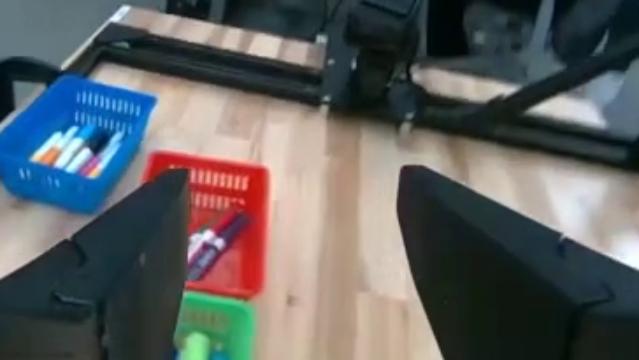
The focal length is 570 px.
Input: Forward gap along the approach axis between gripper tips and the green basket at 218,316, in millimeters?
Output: about 232 mm
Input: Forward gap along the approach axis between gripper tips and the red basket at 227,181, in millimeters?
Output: about 389 mm
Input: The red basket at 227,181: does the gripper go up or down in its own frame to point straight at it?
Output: down
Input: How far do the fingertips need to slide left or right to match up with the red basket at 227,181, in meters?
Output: left by 0.031 m
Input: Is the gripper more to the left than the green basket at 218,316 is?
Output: no
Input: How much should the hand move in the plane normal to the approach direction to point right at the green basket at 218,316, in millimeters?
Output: left by 32 mm; down by 231 mm
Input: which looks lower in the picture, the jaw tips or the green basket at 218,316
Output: the green basket at 218,316
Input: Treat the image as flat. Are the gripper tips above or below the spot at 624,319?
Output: above
